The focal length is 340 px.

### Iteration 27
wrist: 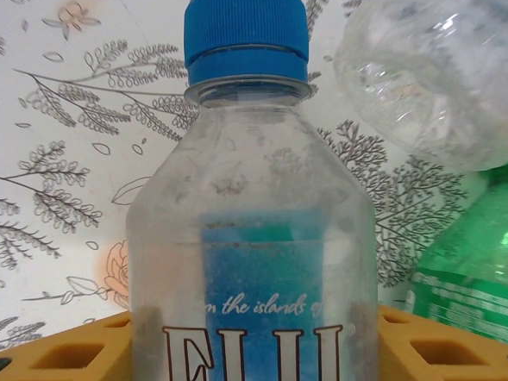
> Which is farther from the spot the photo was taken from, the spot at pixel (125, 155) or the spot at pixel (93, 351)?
spot at pixel (125, 155)
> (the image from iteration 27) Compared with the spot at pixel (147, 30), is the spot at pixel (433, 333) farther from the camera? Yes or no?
no
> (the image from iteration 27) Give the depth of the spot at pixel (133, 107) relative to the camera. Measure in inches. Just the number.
4.9

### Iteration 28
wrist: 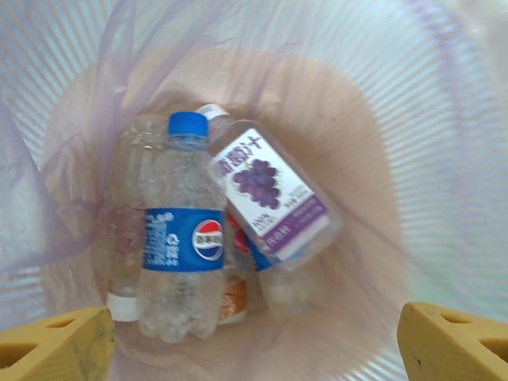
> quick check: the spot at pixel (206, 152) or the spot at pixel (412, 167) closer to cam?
spot at pixel (412, 167)

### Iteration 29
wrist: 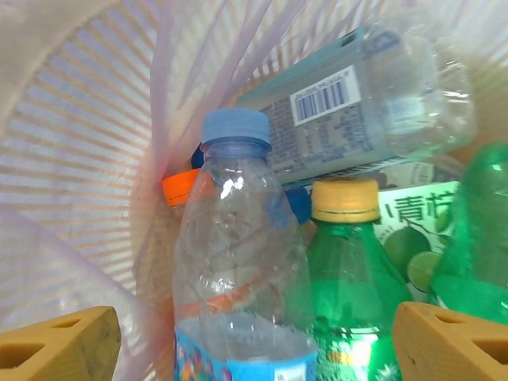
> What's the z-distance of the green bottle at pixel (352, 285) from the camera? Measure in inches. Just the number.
5.8
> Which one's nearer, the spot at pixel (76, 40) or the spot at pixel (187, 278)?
spot at pixel (76, 40)

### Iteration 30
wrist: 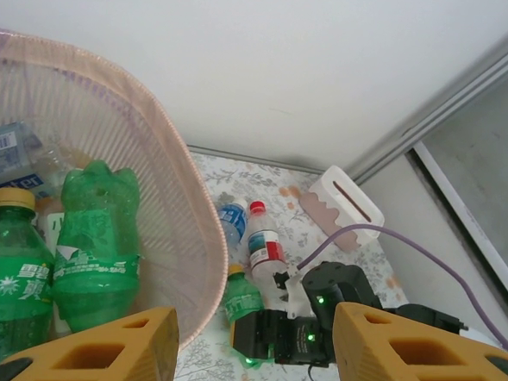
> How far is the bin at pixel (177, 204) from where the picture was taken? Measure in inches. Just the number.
10.8
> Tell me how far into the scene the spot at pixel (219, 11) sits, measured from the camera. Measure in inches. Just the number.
21.1
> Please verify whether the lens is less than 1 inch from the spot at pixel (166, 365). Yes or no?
no
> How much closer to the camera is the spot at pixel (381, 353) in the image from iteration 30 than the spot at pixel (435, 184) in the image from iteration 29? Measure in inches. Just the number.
4.4
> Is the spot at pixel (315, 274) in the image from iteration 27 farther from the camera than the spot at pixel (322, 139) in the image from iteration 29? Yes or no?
no
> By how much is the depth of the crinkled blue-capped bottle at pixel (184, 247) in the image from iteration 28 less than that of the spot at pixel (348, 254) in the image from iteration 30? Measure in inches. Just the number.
24.1
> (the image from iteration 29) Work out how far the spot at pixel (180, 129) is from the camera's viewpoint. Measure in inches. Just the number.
7.0
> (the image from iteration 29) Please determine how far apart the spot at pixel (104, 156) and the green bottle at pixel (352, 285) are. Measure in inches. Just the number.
4.7
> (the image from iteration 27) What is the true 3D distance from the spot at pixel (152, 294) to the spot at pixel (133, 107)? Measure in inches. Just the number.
3.2
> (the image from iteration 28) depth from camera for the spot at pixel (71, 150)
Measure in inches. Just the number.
9.1
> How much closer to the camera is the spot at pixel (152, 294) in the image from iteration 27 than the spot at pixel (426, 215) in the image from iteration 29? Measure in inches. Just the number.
4.3
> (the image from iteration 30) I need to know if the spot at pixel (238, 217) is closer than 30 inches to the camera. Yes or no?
yes
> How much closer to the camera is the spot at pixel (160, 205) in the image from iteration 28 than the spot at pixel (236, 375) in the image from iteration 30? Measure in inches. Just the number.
10.8
